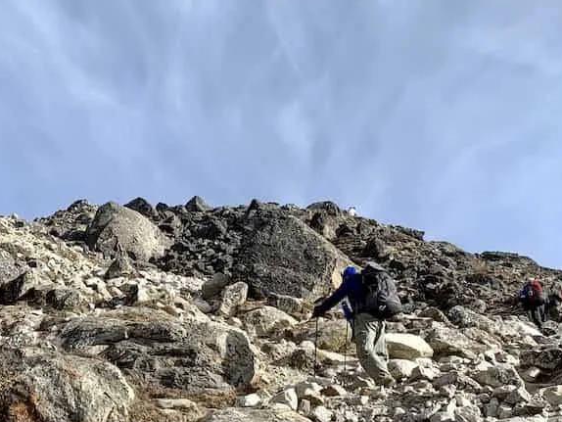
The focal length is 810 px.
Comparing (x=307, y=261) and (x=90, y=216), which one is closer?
(x=307, y=261)

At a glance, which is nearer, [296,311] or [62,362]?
[62,362]

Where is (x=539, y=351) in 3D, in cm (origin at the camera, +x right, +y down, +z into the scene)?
(471, 264, 1574)

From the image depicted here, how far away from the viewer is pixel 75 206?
45.6 metres

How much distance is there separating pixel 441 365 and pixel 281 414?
588 cm

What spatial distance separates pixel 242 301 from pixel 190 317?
433 centimetres

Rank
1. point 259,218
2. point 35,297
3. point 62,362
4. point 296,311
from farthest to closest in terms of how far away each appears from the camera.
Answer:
1. point 259,218
2. point 296,311
3. point 35,297
4. point 62,362

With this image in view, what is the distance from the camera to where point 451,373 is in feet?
41.7

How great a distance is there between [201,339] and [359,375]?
2712 mm

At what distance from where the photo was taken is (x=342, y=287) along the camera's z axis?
42.9 feet

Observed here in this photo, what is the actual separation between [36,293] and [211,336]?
6073mm

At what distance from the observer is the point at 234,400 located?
12267 millimetres

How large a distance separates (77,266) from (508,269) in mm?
22080

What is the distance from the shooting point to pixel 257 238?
27.3m

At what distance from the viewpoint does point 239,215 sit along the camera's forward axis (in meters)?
41.6

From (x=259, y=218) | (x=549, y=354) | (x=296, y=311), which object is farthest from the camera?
(x=259, y=218)

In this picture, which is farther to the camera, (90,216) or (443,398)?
(90,216)

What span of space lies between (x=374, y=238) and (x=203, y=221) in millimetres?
8249

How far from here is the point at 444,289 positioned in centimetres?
3151

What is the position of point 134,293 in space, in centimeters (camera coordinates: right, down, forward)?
(-346, 194, 1889)

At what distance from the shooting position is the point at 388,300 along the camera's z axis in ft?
41.6

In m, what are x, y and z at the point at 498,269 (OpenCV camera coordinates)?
(9.75, 2.78, 38.94)

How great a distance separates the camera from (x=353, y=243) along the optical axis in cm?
4047
